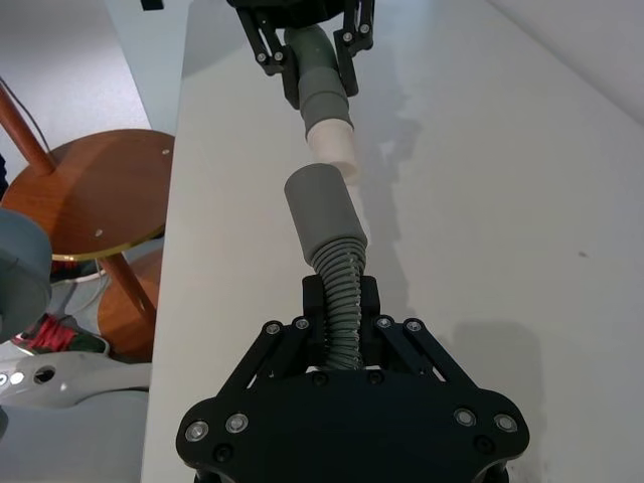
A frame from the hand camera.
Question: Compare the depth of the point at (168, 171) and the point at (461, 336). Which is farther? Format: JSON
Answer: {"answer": "point at (168, 171)"}

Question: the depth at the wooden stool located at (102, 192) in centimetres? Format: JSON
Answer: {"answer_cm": 89.7}

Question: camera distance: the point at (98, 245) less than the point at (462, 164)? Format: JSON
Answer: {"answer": false}

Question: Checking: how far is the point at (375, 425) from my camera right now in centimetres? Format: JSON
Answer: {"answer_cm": 10.7}

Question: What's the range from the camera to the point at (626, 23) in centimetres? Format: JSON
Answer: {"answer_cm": 41.0}

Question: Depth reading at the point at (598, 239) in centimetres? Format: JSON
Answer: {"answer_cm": 32.0}

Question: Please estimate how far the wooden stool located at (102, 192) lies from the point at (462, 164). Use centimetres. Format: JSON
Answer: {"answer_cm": 82.2}

